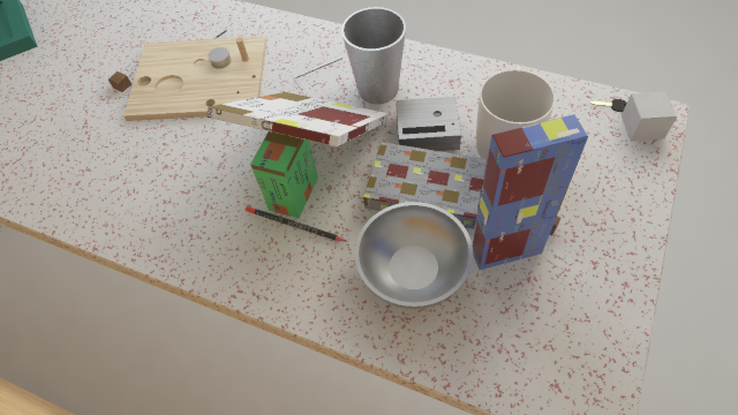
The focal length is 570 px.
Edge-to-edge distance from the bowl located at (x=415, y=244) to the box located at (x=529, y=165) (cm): 0.7
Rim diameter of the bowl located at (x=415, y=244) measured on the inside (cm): 12.5
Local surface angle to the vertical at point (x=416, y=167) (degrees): 90
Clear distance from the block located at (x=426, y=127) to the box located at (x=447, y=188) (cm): 0.6
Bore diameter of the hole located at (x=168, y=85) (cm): 4.4
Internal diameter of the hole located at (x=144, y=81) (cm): 2.1
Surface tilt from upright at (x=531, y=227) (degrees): 0
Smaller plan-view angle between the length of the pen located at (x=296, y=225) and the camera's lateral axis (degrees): 22
